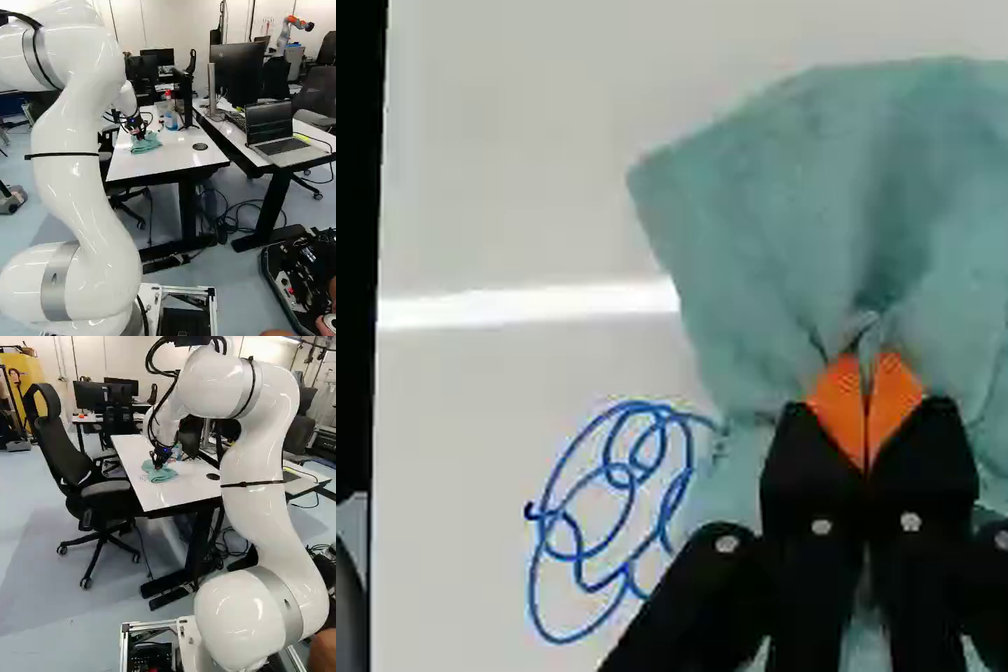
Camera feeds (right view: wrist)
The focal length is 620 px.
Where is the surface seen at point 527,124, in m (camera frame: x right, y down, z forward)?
(-0.053, -0.082, 0.260)

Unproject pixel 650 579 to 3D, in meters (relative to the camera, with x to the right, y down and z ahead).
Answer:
(-0.005, 0.082, 0.234)

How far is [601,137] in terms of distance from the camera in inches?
9.89

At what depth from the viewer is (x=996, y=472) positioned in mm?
175

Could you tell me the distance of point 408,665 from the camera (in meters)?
0.255

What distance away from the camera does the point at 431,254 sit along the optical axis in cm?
26.6

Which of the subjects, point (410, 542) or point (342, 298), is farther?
point (342, 298)

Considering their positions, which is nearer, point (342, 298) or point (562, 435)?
point (562, 435)

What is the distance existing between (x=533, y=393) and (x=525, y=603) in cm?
7.0

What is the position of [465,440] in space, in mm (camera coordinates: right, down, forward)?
(-68, 36, 256)

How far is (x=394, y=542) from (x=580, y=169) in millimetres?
145

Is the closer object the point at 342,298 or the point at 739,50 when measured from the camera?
the point at 739,50

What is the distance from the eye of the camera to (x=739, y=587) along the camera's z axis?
5.07 inches

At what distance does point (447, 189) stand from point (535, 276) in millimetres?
49

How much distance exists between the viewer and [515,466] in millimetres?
250

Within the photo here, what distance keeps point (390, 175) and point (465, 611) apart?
0.524ft

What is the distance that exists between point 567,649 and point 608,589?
0.076 ft

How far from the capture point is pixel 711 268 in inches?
8.04

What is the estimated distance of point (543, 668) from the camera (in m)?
0.242

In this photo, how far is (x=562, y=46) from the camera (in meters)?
0.259

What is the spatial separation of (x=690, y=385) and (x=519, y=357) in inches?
2.46
